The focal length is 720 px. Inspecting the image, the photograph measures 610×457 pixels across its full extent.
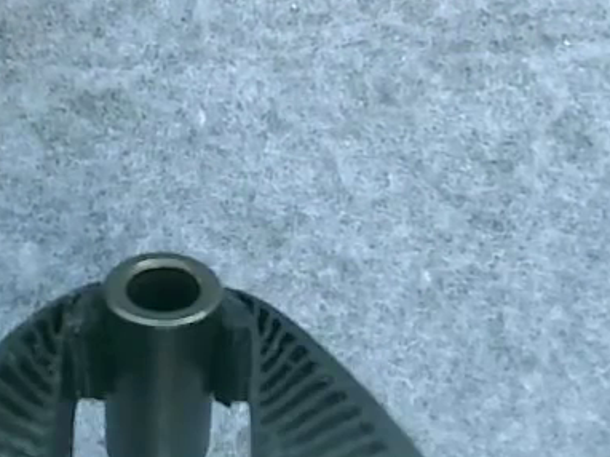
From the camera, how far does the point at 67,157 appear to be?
160mm

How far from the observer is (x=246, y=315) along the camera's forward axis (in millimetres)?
115

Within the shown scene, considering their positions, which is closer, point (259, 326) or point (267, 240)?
point (259, 326)

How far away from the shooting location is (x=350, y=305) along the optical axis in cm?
16.3

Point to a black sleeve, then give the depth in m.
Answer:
(158, 349), 0.108 m

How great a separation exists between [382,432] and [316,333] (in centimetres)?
6.7

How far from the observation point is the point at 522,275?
16.6cm

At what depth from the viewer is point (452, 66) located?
16.8 centimetres

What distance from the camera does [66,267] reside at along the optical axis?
0.159m

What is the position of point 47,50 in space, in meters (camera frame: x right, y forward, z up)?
(-0.060, 0.162, 0.041)

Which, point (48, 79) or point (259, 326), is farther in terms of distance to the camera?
point (48, 79)

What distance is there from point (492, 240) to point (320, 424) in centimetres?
8.3

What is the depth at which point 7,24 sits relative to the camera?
6.37 inches

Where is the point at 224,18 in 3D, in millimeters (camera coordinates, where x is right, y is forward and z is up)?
(-19, 165, 49)

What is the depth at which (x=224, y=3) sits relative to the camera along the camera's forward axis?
6.50 inches

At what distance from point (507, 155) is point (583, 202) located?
1.9 cm

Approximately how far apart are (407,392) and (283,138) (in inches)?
2.40
